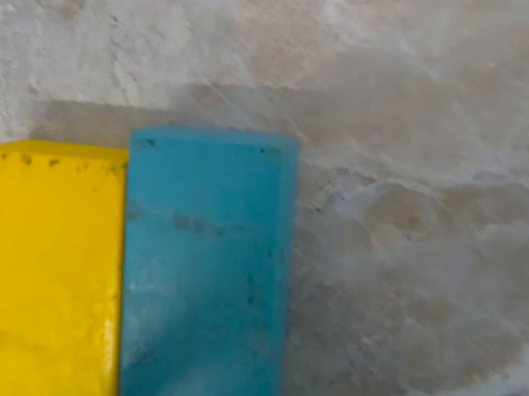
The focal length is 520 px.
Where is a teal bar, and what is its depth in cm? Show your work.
Location: (201, 319)
Opposite edges: (121, 365), (282, 371)
Span in pixels = sqrt((282 - 121)**2 + (371 - 365)**2) = 161 px
Actual span ~ 3.0 cm
Depth = focal length * actual span / span in pixels = 520 * 3.0 / 161 = 9.7 cm
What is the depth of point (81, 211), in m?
0.096
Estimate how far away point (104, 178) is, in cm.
9.5
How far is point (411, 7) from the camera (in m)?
0.096
